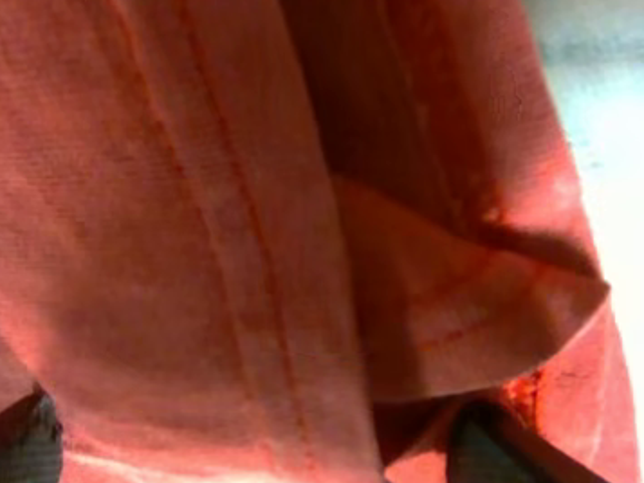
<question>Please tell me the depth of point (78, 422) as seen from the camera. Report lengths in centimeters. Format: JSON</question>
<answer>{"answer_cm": 9}</answer>
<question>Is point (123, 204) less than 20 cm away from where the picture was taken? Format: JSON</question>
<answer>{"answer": true}</answer>
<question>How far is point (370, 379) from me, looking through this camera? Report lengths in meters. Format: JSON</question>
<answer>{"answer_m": 0.09}</answer>
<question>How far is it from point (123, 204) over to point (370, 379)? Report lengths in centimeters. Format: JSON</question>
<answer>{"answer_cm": 4}</answer>
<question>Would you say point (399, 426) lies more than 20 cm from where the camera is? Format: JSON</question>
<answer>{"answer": false}</answer>
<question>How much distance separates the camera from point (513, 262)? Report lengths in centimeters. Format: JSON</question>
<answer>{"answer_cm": 8}</answer>
